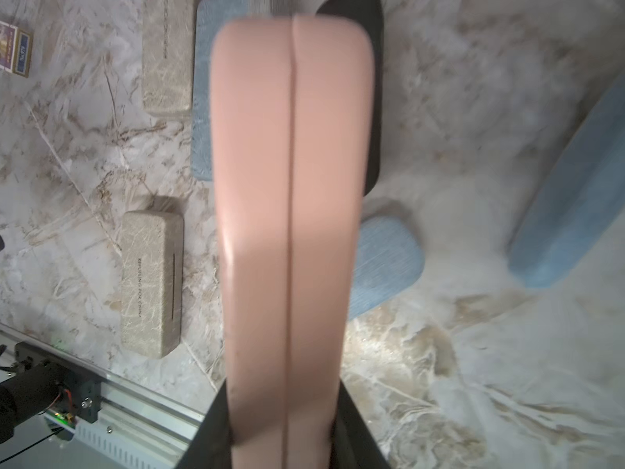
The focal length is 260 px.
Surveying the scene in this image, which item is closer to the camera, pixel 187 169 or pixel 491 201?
pixel 491 201

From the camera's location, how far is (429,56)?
23.4cm

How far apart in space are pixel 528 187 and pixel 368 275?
0.139 meters

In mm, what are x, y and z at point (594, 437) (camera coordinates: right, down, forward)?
(215, 146, 231)

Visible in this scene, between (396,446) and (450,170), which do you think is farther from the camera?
(396,446)

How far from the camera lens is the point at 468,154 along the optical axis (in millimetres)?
234

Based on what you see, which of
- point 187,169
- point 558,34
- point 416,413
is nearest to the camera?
point 558,34

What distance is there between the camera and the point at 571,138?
0.219m

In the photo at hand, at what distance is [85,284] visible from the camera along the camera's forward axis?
0.354 meters

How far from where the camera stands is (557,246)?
17.7cm

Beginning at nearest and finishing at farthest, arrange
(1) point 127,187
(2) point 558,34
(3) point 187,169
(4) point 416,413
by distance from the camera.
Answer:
(2) point 558,34 < (4) point 416,413 < (3) point 187,169 < (1) point 127,187

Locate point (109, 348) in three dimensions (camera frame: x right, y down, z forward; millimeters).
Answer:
(-297, 155, 352)

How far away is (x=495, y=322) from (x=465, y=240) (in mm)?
68

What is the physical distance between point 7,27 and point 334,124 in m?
0.587

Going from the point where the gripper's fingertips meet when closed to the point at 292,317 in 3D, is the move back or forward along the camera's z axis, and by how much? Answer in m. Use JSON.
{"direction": "back", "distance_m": 0.040}

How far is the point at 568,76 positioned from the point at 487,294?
0.162 metres

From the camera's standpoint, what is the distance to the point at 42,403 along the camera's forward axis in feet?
1.138

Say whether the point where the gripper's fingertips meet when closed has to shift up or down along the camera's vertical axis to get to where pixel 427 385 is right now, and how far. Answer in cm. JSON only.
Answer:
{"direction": "down", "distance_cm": 7.8}

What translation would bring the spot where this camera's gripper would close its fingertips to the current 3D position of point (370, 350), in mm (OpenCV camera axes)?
(66, 55, 170)

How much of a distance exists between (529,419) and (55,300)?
603mm

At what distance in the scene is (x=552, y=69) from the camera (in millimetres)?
218

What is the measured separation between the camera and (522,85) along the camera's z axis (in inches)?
8.76

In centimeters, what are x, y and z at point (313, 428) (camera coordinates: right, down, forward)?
(0.0, 4.5, 6.6)

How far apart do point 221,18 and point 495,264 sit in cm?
31.7

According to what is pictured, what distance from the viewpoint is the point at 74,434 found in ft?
1.253

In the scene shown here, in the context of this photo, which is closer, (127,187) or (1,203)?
(127,187)

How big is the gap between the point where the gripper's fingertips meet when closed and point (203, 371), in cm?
27.4
